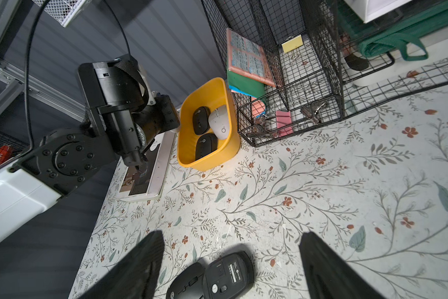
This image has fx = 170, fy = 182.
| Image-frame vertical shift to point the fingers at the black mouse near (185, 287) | down |
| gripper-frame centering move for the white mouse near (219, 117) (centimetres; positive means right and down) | -4.0, 5.9 |
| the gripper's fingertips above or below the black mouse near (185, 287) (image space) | above |
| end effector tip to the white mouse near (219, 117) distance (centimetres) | 37.7 |
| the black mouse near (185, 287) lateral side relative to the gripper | left |
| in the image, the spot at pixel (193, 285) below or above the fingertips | below |
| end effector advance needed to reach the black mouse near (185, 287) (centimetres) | 10.6 |
